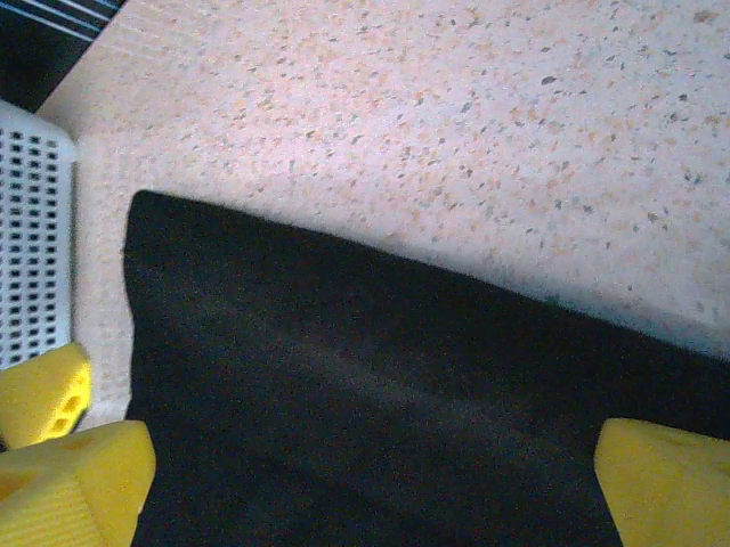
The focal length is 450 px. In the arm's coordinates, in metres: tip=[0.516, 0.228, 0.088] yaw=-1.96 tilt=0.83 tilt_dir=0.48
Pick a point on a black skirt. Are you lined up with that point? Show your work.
Black skirt: pixel (376, 411)
Going straight down, the gripper lands at: (504, 389)
Gap right in the image ≈ -0.053 m
Gap up in the image ≈ -0.015 m
Image right, in the arm's axes = (cos(yaw), sin(yaw)) = (cos(-1.96), sin(-1.96)) = (-0.379, -0.925)
Image up, in the arm's axes = (-sin(yaw), cos(yaw)) = (0.925, -0.379)
Move = gap right × image right + gap up × image up = -0.053 × (-0.379, -0.925) + (-0.015) × (0.925, -0.379) = (0.006, 0.055) m
Goal = tip + move = (0.516, 0.228) + (0.006, 0.055) = (0.522, 0.283) m
Distance to move = √(0.006² + 0.055²) = 0.055 m
Lined up (within 0.02 m)? 0.055 ≥ 0.02, so no
